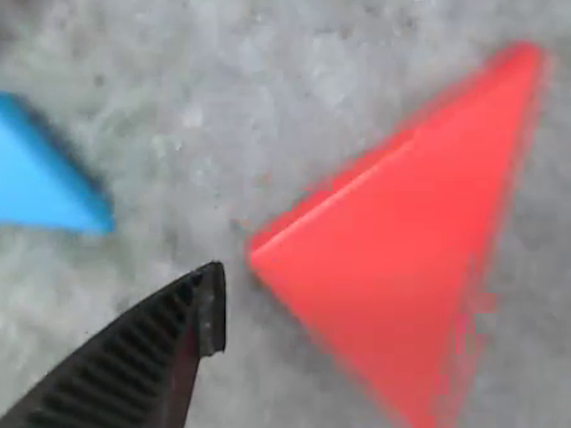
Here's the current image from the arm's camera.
1. Please report the distance between the lens and the red triangle at (403, 268). [cm] A rough figure will do. Don't use digits.
thirteen centimetres
2. what is distance of the spot at (68, 168) to the camera
[cm] A rough figure will do. Don't use digits.
twelve centimetres
3. What's the range from the camera to the spot at (520, 80) (cm)? A rough figure will do. Don't use digits.
eleven centimetres
